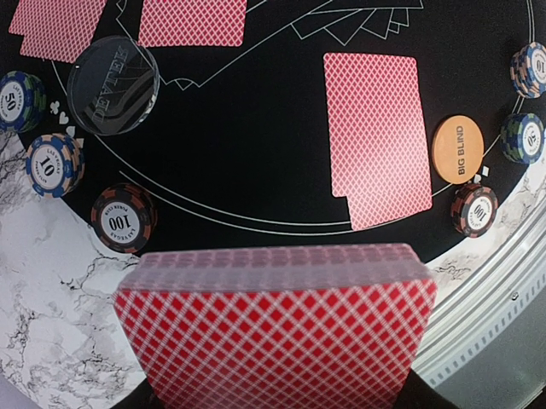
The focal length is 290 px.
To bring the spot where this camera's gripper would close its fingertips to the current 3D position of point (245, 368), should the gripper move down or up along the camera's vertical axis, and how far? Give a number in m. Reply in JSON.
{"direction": "up", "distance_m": 0.021}

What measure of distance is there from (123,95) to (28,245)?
14.7 cm

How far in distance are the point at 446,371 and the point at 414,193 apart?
232mm

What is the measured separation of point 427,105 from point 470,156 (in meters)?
0.05

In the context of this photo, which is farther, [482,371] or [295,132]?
[482,371]

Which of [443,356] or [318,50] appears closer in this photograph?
[318,50]

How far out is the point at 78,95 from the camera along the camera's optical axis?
5.28 inches

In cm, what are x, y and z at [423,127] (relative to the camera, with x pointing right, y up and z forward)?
(9.6, 5.5, 16.8)

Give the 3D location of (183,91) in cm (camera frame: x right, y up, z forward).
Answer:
(-5.4, 6.8, 15.0)

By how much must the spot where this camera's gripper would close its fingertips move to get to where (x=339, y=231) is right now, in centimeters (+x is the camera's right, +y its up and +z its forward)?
(3.8, 3.9, 9.1)

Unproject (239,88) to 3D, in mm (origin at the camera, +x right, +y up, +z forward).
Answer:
(-22, 69, 152)

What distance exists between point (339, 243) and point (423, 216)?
6.5cm

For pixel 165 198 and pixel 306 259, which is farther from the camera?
pixel 165 198

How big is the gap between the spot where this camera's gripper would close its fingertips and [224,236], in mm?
98

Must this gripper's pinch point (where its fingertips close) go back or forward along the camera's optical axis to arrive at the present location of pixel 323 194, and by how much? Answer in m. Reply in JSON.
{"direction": "forward", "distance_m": 0.083}

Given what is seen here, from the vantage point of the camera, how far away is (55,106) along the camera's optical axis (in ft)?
0.46

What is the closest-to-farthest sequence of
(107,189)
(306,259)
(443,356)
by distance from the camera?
1. (306,259)
2. (107,189)
3. (443,356)

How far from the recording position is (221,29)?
0.460ft

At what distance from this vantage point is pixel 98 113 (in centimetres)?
13.9

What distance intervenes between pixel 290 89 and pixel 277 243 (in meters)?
0.10

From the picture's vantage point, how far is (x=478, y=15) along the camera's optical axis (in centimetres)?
14.5

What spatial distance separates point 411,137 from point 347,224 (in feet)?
0.23

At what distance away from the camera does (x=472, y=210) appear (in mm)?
174

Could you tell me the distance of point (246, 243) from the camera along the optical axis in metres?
0.18

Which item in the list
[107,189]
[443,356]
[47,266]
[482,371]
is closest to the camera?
[107,189]

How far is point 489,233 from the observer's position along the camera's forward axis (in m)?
0.20

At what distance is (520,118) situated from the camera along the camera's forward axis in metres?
0.15
